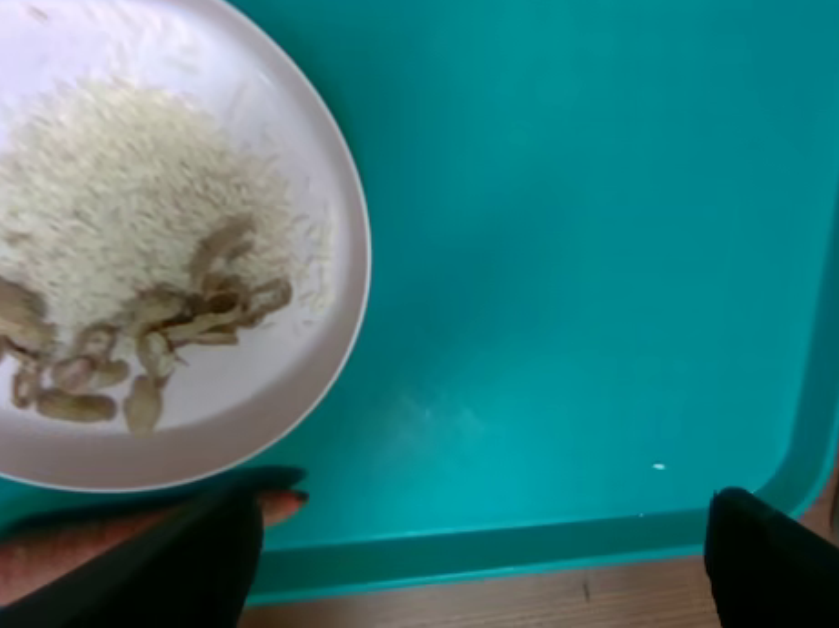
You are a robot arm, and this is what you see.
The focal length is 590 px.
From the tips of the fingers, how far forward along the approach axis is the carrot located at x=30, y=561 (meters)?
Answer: approximately 0.086 meters
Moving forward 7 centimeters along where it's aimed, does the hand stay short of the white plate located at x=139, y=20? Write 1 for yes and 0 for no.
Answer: 1
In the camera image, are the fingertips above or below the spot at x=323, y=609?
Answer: above
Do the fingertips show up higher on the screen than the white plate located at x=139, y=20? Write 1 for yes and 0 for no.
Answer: 0
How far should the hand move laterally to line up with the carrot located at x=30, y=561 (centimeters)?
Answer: left 17.4 centimeters
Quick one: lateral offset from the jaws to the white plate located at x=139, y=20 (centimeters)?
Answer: left 11.4 centimeters
